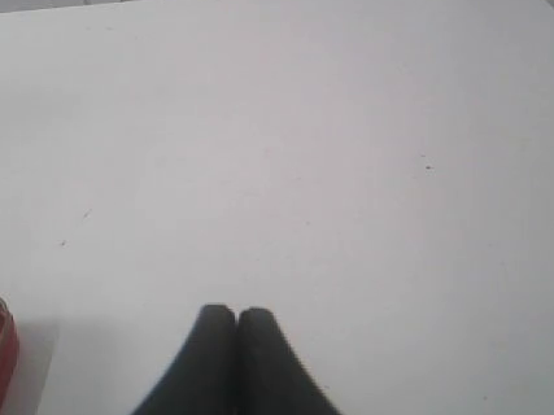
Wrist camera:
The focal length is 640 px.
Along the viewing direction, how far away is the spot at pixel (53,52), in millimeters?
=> Looks like 446 mm.
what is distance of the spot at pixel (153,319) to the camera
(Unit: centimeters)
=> Close to 24.3 cm.
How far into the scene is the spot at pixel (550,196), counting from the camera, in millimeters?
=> Approximately 283 mm.
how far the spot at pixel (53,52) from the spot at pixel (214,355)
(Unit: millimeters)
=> That's roughly 404 mm.
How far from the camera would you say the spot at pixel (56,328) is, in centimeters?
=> Estimated at 24.2 cm.
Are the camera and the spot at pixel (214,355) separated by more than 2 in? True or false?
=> true
